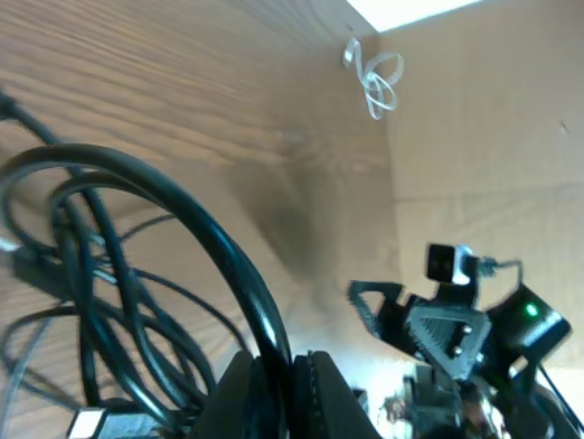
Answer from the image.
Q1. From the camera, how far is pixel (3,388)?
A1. 25.6cm

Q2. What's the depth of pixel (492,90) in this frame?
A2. 94.2cm

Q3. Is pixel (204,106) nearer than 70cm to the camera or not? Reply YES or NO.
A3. YES

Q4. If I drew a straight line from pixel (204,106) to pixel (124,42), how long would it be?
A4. 10.7cm

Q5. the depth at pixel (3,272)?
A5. 26.1cm

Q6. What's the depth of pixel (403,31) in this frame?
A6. 101.7cm

